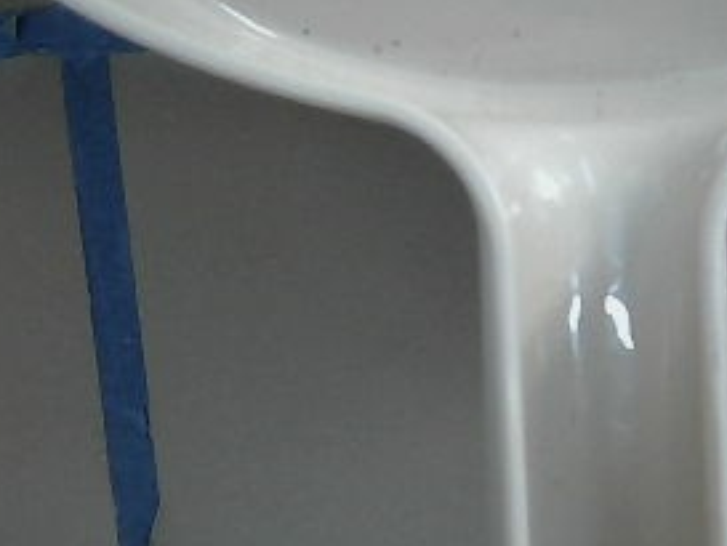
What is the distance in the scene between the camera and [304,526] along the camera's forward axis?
0.877ft

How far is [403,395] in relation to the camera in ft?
0.848

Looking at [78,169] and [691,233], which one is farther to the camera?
[78,169]

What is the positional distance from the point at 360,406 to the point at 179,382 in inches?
1.51

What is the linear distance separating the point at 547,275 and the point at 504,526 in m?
0.028

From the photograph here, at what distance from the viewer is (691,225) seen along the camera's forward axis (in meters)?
0.138

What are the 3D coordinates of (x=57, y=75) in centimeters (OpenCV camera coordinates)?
(-6.1, -4.0, 26.0)

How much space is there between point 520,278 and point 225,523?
5.87 inches

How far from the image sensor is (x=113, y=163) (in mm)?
261

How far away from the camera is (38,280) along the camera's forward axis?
0.880 ft

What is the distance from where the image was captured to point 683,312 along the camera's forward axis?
5.39 inches

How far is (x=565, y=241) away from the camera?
0.460ft

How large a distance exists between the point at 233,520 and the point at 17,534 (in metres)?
0.048

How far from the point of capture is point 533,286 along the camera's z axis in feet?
0.457

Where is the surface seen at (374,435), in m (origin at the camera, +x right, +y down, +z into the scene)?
(0.002, 0.034, 0.261)

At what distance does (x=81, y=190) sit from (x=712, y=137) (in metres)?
0.157

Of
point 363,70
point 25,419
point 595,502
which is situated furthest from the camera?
point 25,419

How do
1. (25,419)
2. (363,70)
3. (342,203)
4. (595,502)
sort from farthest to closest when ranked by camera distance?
(25,419), (342,203), (363,70), (595,502)

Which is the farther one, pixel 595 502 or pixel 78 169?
pixel 78 169

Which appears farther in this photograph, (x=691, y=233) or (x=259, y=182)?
(x=259, y=182)

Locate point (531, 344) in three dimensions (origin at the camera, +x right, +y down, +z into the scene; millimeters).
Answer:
(19, 8, 139)

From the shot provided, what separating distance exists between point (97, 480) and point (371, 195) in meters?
0.086

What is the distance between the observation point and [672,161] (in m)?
0.141
